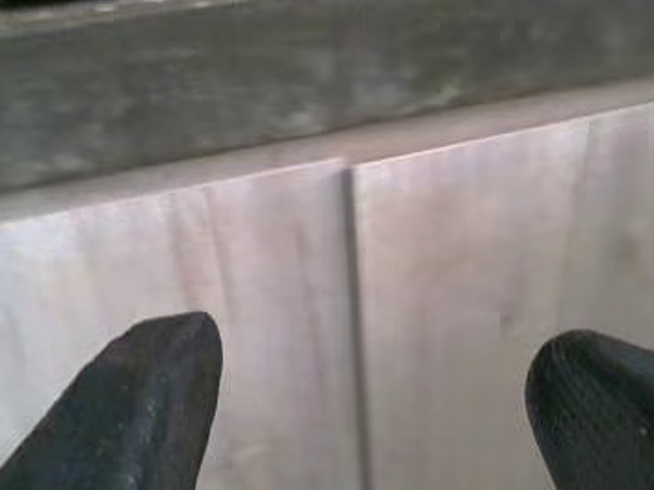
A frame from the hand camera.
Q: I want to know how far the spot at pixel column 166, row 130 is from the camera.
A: 15.2 in.
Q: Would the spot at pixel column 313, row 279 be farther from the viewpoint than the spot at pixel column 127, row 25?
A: Yes.
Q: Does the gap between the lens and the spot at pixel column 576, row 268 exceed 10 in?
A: Yes.
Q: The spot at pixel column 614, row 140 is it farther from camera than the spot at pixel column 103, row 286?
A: Yes.
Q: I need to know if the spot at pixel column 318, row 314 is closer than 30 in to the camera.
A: Yes.
